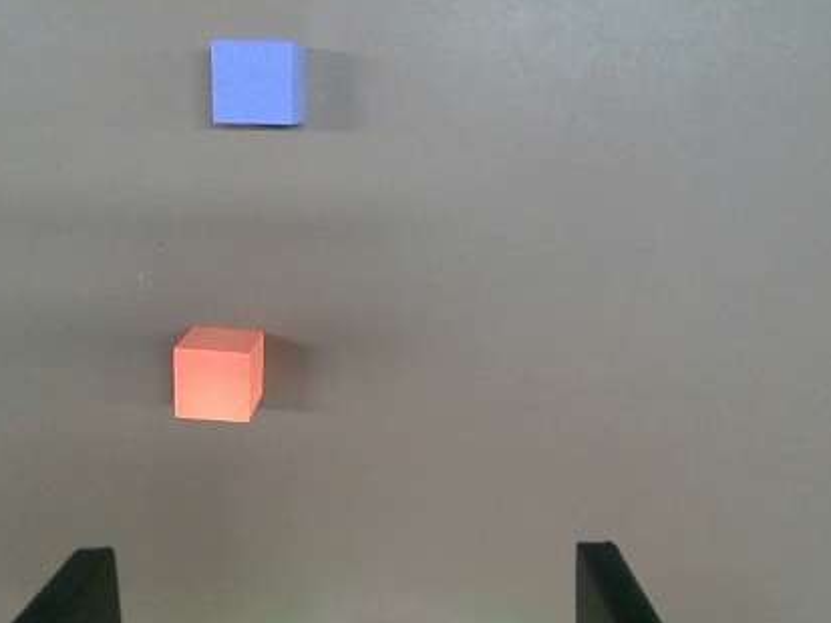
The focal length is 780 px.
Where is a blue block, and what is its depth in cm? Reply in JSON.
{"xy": [258, 75], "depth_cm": 56.7}
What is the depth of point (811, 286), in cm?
64.4
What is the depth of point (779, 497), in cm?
69.1
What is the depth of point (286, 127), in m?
0.64
